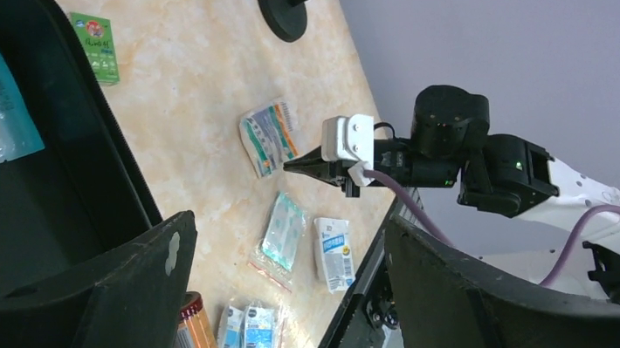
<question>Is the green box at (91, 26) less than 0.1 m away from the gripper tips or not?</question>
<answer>No.</answer>
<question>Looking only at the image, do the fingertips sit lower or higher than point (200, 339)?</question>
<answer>Higher.</answer>
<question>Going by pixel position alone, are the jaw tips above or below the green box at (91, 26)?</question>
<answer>Below.</answer>
